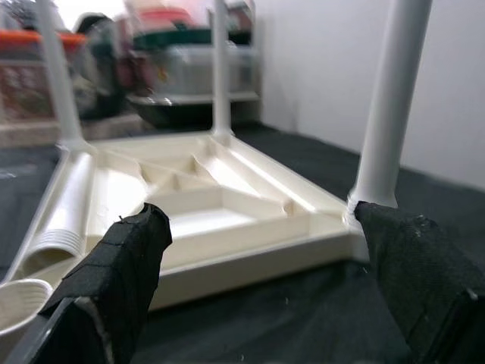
Q1. How far apart are the loose leg at pixel x=64, y=220 and the point at x=232, y=170 in real space, point to point? No need to be exact.
A1. About 31 centimetres.

Q2. By how much does the camera's distance to the point at x=24, y=24 exceed its distance to the loose leg at pixel x=64, y=220? No need to be exact.
A2. Looks like 64 centimetres.

Q3. farther from camera: the point at x=26, y=33 or the point at x=360, y=346?
A3. The more distant is the point at x=26, y=33.

Q4. In the actual world, the point at x=24, y=24 is how far from the point at x=26, y=33? No need to be exact.
A4. Best guess: 10 centimetres.

Q5. nearer the camera? the point at x=256, y=79 or the point at x=101, y=202
A5. Closer: the point at x=101, y=202

Q6. The point at x=91, y=82 or the point at x=232, y=170: which one is nearer the camera?
A6. Closer: the point at x=232, y=170

Q7. Roughly how far is the point at x=101, y=202 from the point at x=256, y=79 in the actual scene? No need to be exact.
A7. My estimate is 69 centimetres.

Q8. Estimate the true distance between the point at x=91, y=82 and the point at x=360, y=346. No need to be exact.
A8. Around 107 centimetres, point to point.

